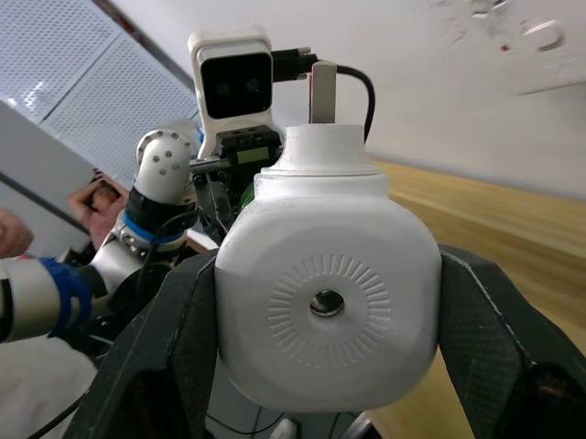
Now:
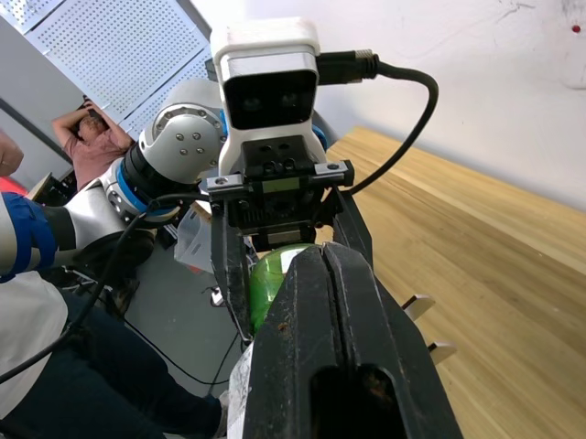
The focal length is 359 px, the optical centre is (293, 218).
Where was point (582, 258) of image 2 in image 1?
[580, 243]
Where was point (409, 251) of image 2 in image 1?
hidden
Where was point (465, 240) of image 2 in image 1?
[469, 245]
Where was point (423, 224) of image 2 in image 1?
hidden
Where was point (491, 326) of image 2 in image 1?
hidden
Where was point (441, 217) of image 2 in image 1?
[443, 227]
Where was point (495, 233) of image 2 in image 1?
[496, 233]
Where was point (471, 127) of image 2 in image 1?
[453, 140]
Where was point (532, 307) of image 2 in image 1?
[542, 297]
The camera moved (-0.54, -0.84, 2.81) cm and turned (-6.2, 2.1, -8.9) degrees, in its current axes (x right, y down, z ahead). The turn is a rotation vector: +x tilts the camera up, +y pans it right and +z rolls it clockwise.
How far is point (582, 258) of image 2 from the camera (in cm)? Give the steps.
Same point in image 1: (580, 243)
Lens distortion: small
With the camera's turn undone = (580, 243) rotated by (6.2, -2.1, 8.9) degrees = (553, 246)
Shift in x = 553 - 582 = -29 px
Pixels from centre = 553 - 293 = 260 px
Depth = (focal length * move right - pixels from centre * move ahead) / shift = (359 * (-0.54) - 260 * 2.81) / (-29) = (-193.86 - 730.6) / (-29) = -924.46 / (-29) = 31.9 cm
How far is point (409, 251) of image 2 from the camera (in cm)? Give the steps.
Same point in image 1: hidden, so can't triangulate
Estimated depth: about 41.1 cm
